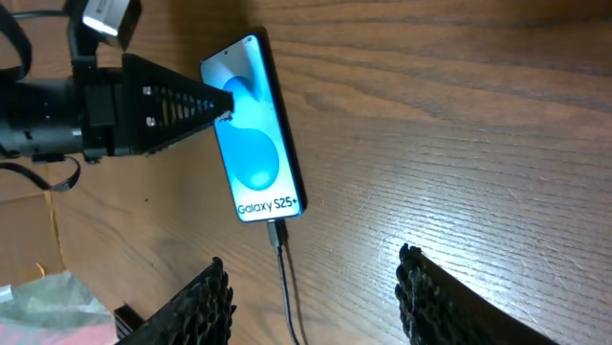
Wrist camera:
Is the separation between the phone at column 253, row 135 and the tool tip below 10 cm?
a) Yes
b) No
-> b) No
